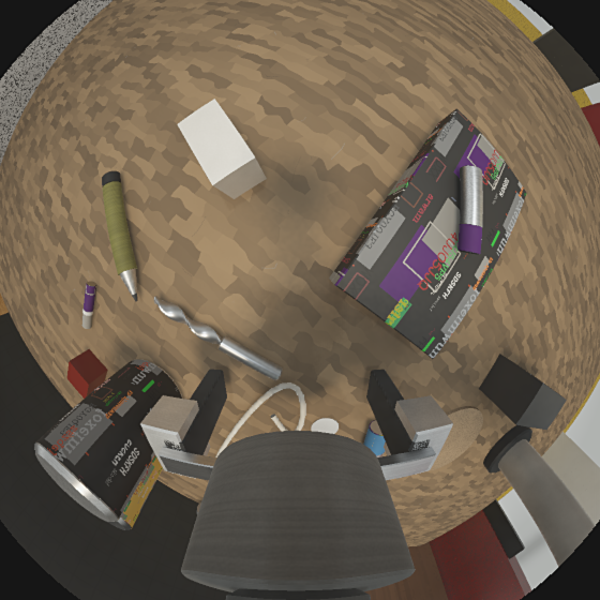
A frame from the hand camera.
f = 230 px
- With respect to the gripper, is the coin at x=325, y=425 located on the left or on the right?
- right
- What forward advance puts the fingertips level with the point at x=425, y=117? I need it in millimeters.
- 12 millimeters
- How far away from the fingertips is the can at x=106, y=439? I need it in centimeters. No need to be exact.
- 13 centimeters
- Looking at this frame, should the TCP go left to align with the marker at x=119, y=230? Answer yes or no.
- yes
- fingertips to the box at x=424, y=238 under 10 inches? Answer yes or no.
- yes
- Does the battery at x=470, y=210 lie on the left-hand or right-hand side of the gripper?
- right
